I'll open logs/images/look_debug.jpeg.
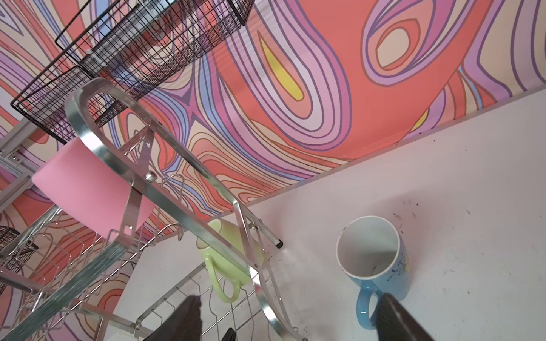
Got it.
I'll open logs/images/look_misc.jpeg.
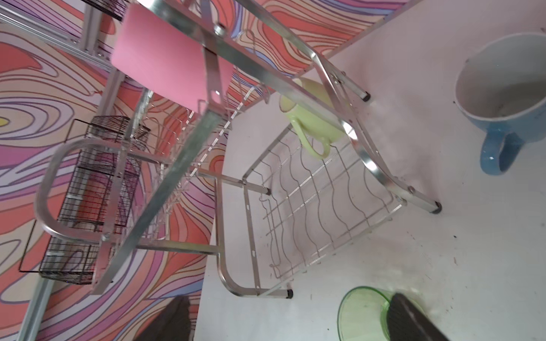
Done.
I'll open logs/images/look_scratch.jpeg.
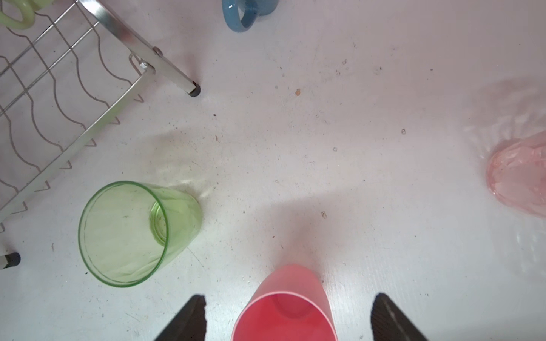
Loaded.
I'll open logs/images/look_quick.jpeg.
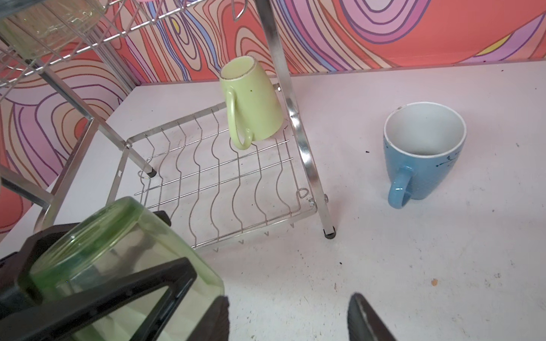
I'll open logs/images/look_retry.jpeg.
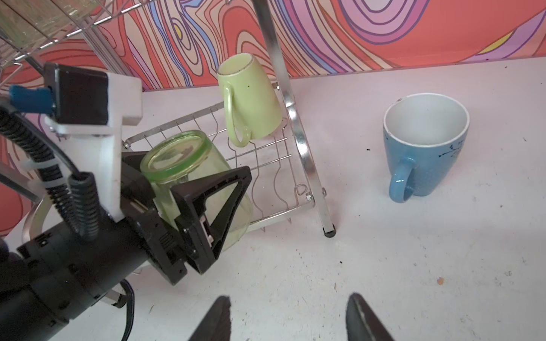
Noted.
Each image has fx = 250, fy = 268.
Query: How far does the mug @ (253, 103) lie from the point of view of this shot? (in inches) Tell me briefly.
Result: 14.4 inches, roughly.
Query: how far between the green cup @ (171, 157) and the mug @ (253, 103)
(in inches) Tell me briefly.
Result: About 7.2 inches, straight-line.
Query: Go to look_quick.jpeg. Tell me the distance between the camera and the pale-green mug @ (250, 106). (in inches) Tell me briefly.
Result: About 14.5 inches.
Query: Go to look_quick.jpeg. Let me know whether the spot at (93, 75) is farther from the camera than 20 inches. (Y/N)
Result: Y
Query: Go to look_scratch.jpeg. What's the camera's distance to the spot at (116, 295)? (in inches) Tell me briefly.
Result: About 12.5 inches from the camera.
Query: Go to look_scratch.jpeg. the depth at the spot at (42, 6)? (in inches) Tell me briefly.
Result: Close to 11.1 inches.
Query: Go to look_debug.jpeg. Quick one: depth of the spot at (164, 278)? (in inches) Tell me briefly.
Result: That's 28.3 inches.
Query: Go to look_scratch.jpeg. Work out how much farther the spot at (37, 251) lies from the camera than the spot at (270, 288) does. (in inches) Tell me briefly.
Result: by 5.6 inches
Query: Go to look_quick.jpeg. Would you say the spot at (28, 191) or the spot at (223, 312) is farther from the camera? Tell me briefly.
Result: The spot at (28, 191).
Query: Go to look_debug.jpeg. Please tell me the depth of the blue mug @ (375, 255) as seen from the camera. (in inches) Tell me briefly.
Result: Its depth is about 14.8 inches.
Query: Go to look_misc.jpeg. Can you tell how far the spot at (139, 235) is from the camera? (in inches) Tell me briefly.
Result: Around 9.1 inches.
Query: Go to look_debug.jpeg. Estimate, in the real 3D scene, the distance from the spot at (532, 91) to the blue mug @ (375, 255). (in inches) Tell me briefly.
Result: The distance is about 16.5 inches.
